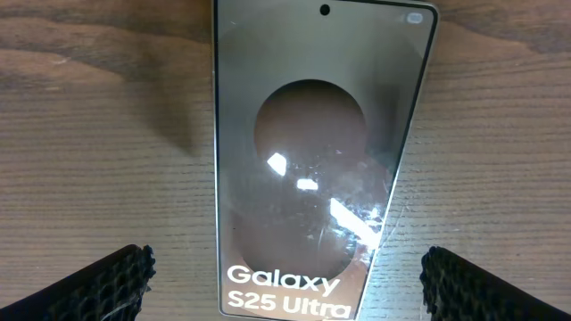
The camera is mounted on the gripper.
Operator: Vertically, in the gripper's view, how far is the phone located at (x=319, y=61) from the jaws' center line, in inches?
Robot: 2 inches up
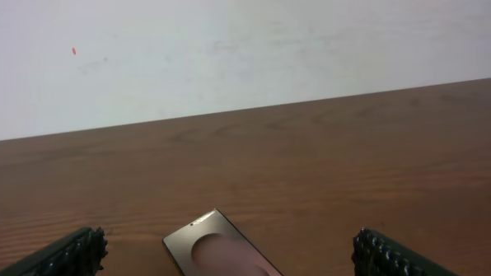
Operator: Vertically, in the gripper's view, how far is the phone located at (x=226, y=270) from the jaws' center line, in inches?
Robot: 6 inches down
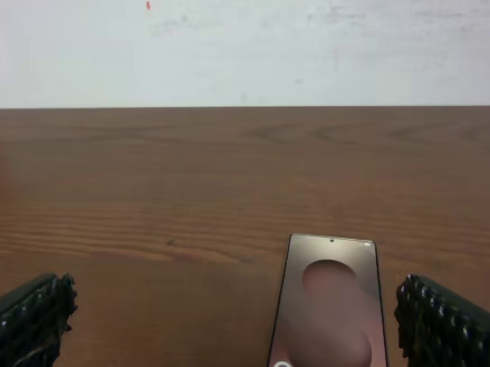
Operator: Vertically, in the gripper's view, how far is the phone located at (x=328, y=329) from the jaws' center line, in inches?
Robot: 6 inches down
